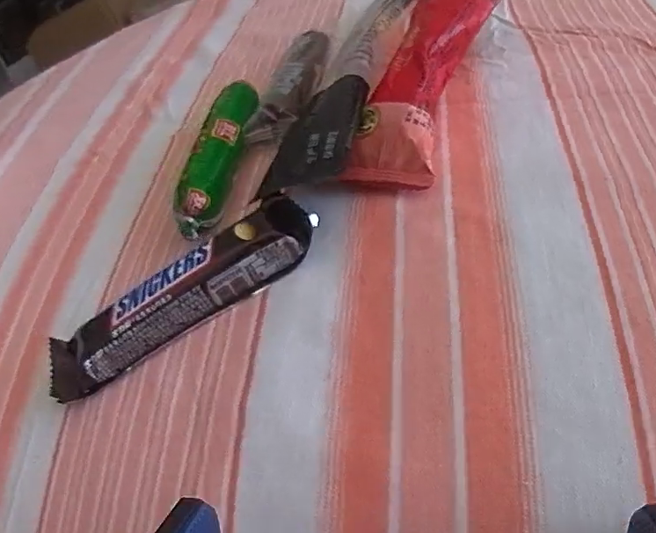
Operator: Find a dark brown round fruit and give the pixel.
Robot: dark brown round fruit not visible
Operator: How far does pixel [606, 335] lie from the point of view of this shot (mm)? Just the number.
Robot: 133
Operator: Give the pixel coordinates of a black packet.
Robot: [324, 139]
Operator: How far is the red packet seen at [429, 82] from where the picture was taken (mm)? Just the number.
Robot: 204
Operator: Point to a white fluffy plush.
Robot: can't see any white fluffy plush
